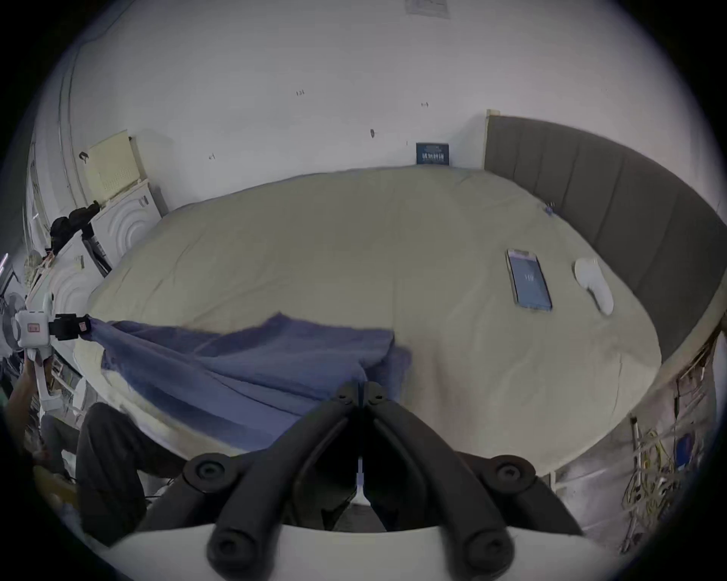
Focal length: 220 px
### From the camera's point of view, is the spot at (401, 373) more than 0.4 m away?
no

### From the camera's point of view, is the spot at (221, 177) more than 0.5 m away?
yes

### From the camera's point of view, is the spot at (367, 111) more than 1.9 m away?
no

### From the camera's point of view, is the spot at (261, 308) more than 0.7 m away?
no

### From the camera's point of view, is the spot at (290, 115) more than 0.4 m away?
yes

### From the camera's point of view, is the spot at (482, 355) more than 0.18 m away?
yes

